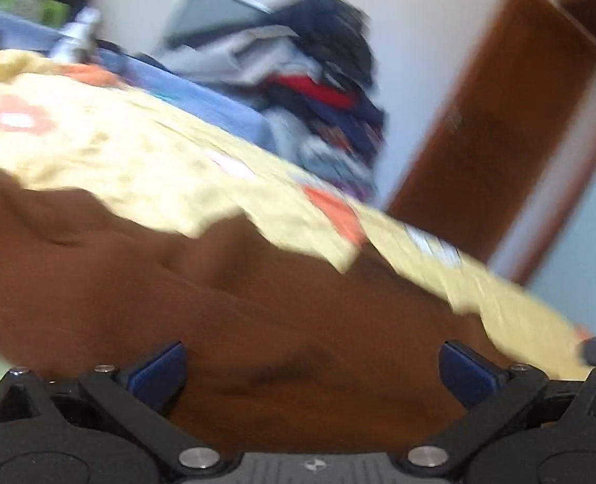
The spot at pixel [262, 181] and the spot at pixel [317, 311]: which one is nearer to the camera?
the spot at pixel [317, 311]
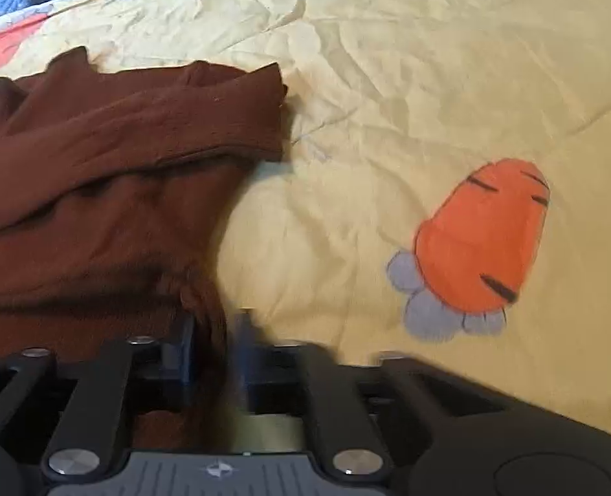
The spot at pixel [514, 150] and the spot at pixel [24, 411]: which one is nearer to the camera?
the spot at pixel [24, 411]
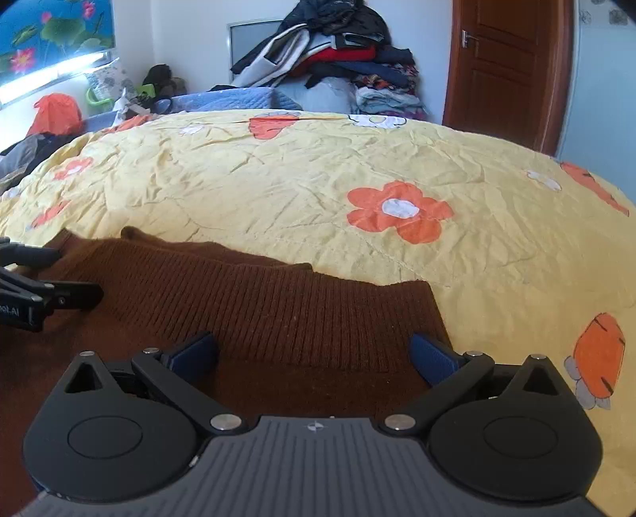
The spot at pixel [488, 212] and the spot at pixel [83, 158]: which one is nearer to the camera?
the spot at pixel [488, 212]
